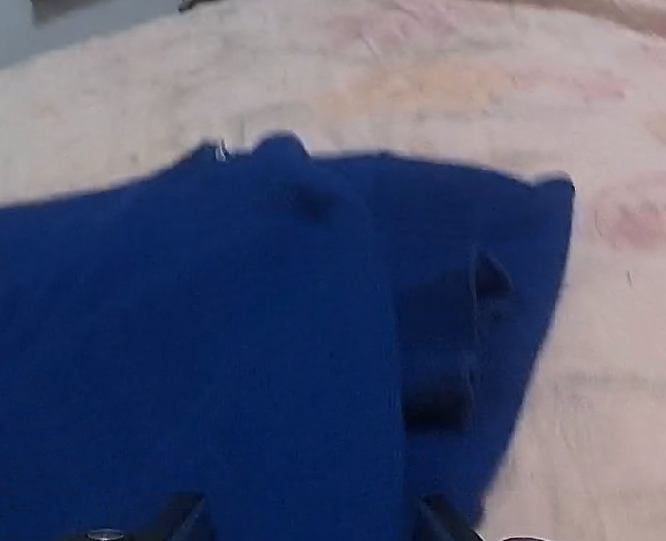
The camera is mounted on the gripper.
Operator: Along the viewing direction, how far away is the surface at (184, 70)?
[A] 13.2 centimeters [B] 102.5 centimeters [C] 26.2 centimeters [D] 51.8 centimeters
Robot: [D] 51.8 centimeters
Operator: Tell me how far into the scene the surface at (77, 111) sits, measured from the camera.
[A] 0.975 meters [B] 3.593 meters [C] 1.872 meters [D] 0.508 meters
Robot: [D] 0.508 meters
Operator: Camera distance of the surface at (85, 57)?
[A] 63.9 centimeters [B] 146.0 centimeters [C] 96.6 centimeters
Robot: [A] 63.9 centimeters
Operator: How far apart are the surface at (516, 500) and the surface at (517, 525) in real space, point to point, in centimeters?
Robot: 0.8 centimeters
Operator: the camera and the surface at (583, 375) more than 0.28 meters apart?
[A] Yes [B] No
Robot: [B] No
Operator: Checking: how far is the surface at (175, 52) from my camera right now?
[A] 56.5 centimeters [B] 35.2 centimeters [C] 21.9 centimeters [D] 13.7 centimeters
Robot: [A] 56.5 centimeters
